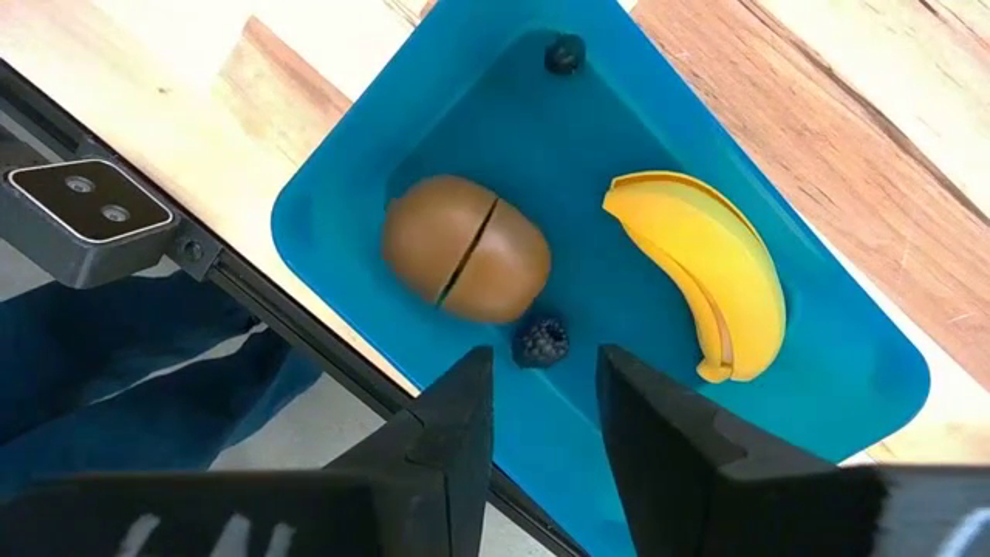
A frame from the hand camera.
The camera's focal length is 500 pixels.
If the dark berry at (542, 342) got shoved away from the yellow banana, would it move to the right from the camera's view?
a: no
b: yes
a
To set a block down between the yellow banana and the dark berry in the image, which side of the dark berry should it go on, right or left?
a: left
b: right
b
